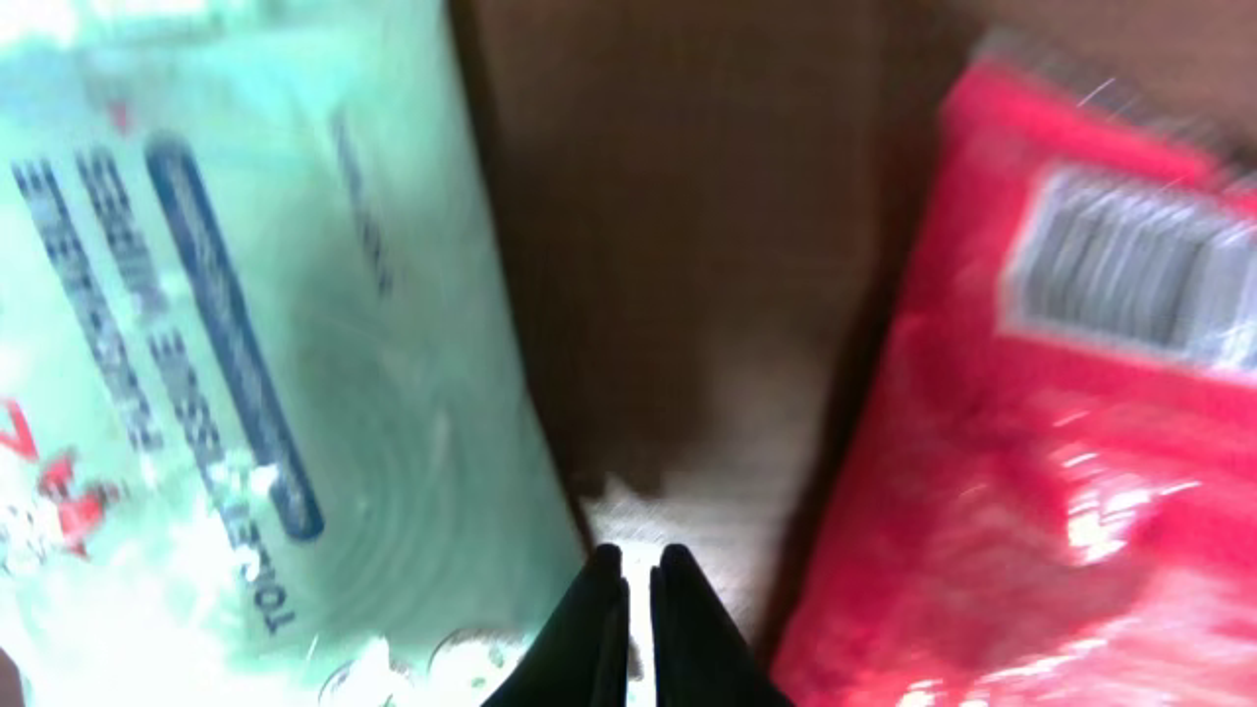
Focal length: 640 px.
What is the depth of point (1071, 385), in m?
0.08
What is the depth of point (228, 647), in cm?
8.0
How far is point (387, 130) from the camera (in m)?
0.08
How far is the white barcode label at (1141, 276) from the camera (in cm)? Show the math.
Actual size: about 2.0 cm
Endpoints: (1126, 347), (1162, 188)
Apparent size = sqrt((1162 - 1126)^2 + (347 - 188)^2) = 163 px
Distance = focal length * actual size / apparent size = 640 * 2.0 / 163 = 7.9 cm
